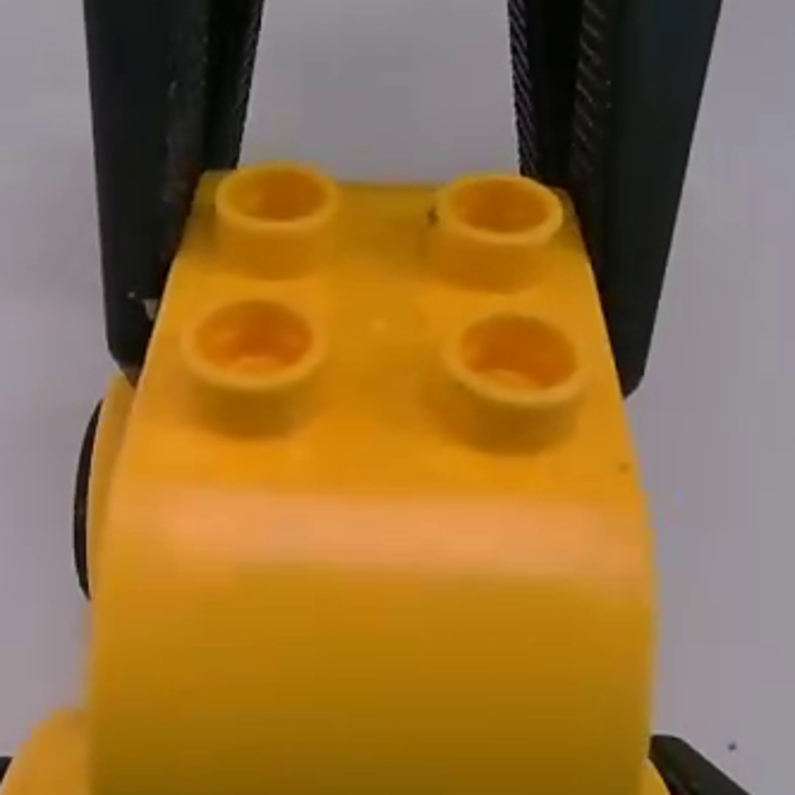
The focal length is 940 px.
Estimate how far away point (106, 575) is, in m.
0.057
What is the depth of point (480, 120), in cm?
20.2
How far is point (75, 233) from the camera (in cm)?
17.4
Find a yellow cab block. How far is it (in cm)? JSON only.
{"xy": [372, 571], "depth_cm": 5.6}
